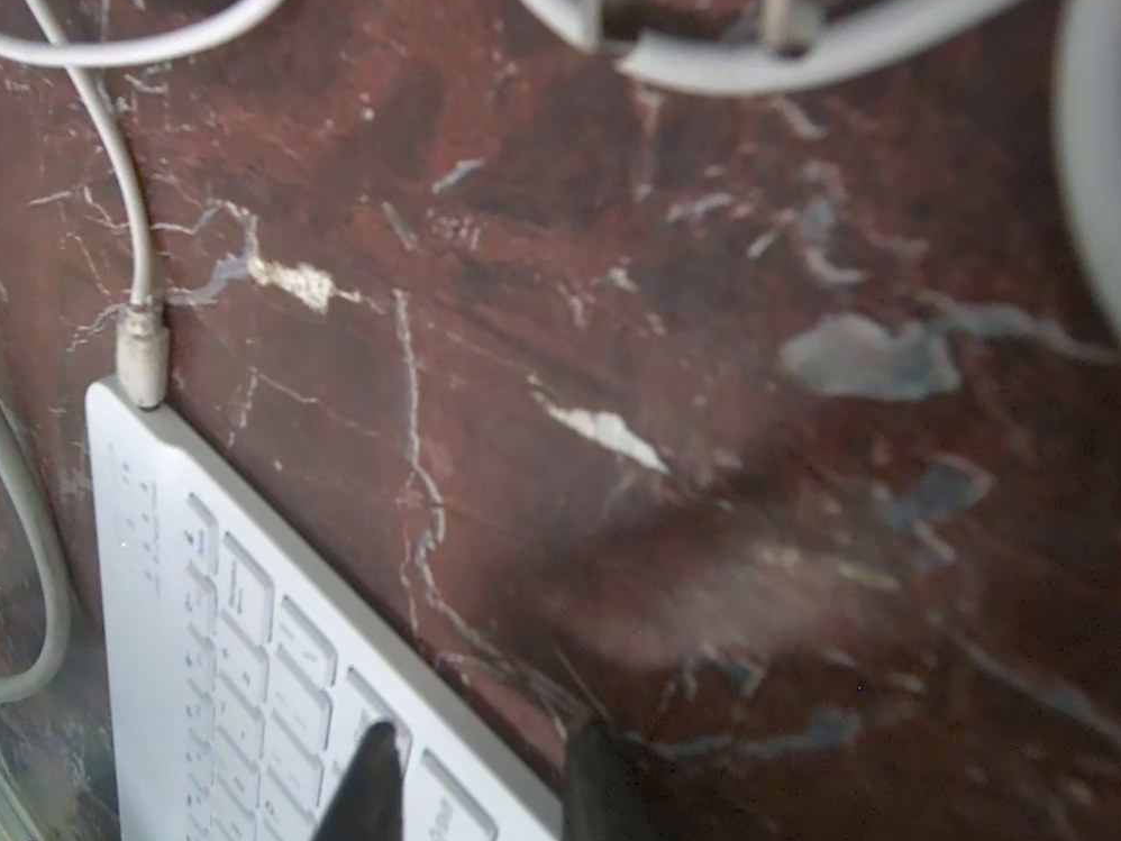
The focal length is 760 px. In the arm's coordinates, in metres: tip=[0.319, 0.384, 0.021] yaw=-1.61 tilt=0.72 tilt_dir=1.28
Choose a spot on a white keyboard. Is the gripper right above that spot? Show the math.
White keyboard: at (254, 659)
Spot straight below the gripper: (527, 715)
Gap right in the picture ≈ -0.061 m
Gap up in the picture ≈ -0.020 m, after correcting for the viewing angle (in raw pixels, the point is above the landing spot)
Picture right, in the arm's axes = (cos(yaw), sin(yaw)) = (cos(-1.61), sin(-1.61)) = (-0.039, -0.999)
Picture up, in the arm's axes = (-sin(yaw), cos(yaw)) = (0.999, -0.039)
Move = gap right × picture right + gap up × picture up = -0.061 × (-0.039, -0.999) + (-0.020) × (0.999, -0.039) = (-0.018, 0.062) m
New position = tip + move = (0.319, 0.384) + (-0.018, 0.062) = (0.301, 0.446) m
Length of the move = √((-0.018)² + 0.062²) = 0.065 m
Lined up (within 0.02 m)? 0.065 ≥ 0.02, so no
